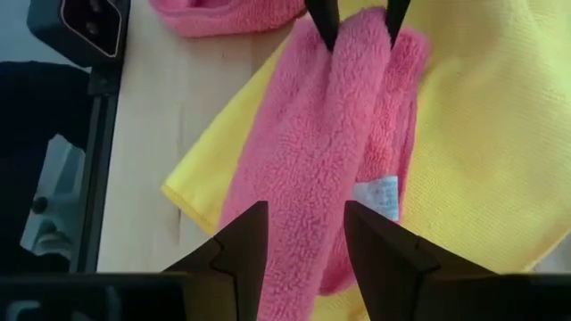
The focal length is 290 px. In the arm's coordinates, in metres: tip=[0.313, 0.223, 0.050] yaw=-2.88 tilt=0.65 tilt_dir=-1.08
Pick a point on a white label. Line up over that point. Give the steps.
White label: pixel (379, 196)
Going straight down, the gripper lands at: (313, 214)
Offset right in the picture: about 0.030 m
Offset up in the picture: about 0.010 m
Picture right, in the arm's axes = (cos(yaw), sin(yaw)) = (cos(-2.88), sin(-2.88)) = (-0.966, -0.259)
Picture up, in the arm's axes = (-sin(yaw), cos(yaw)) = (0.259, -0.966)
Move = offset right * picture right + offset up * picture up = 0.030 * (-0.966, -0.259) + 0.010 * (0.259, -0.966) = (-0.026, -0.017) m
New position = tip + move = (0.313, 0.223) + (-0.026, -0.017) = (0.287, 0.206) m
Length of the move = sqrt((-0.026)^2 + (-0.017)^2) = 0.031 m
Lined up before the move (within 0.02 m)? 0.031 >= 0.02, so no
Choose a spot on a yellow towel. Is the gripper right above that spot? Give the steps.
Yellow towel: pixel (482, 134)
Going straight down, the gripper lands at: (313, 214)
Offset right in the picture: about 0.087 m
Offset up in the picture: about 0.044 m
Picture right, in the arm's axes = (cos(yaw), sin(yaw)) = (cos(-2.88), sin(-2.88)) = (-0.966, -0.259)
Picture up, in the arm's axes = (-sin(yaw), cos(yaw)) = (0.259, -0.966)
Move = offset right * picture right + offset up * picture up = 0.087 * (-0.966, -0.259) + 0.044 * (0.259, -0.966) = (-0.073, -0.065) m
New position = tip + move = (0.313, 0.223) + (-0.073, -0.065) = (0.240, 0.158) m
Length of the move = sqrt((-0.073)^2 + (-0.065)^2) = 0.098 m
Lined up (within 0.02 m)? 0.098 >= 0.02, so no
